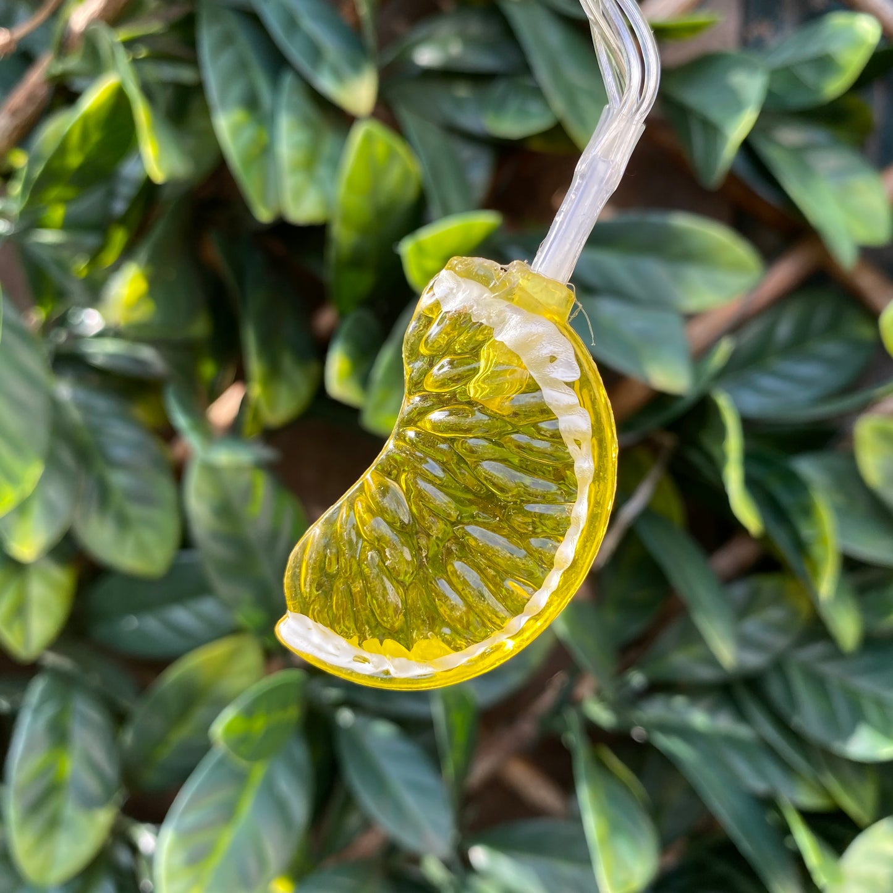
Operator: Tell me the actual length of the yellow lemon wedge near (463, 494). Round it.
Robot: 2 inches
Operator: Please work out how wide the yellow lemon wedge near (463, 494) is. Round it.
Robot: 1 inch
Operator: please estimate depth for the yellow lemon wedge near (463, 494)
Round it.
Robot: 5 inches
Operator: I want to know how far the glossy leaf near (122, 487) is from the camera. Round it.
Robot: 8 inches
